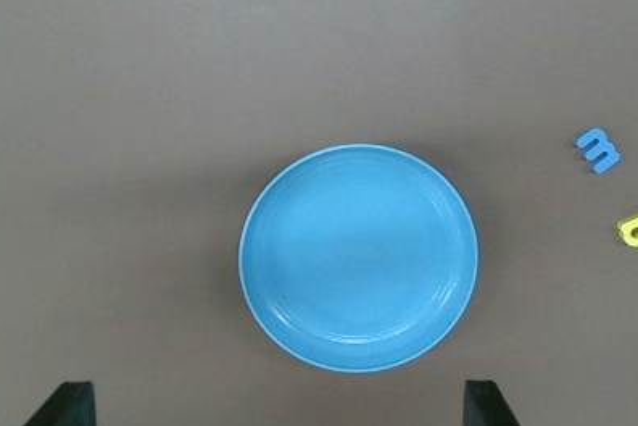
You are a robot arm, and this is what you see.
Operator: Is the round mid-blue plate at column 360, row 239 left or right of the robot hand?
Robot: Easy: right.
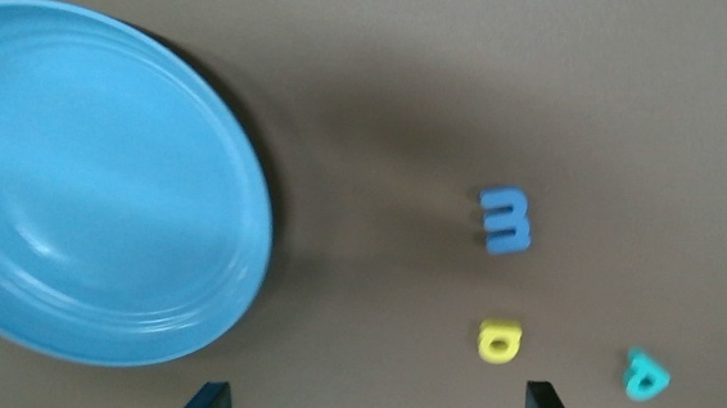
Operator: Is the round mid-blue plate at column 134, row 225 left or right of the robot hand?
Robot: Easy: left.
